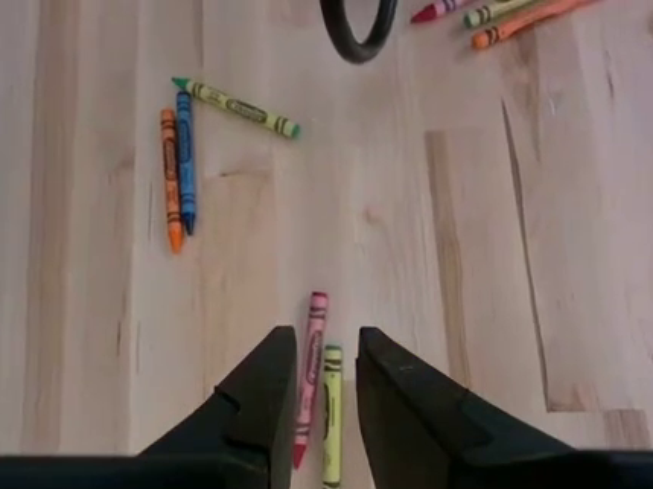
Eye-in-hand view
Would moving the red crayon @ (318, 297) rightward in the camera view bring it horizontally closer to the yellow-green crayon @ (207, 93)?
No
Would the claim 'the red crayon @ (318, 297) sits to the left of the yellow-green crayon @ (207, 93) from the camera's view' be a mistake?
Yes
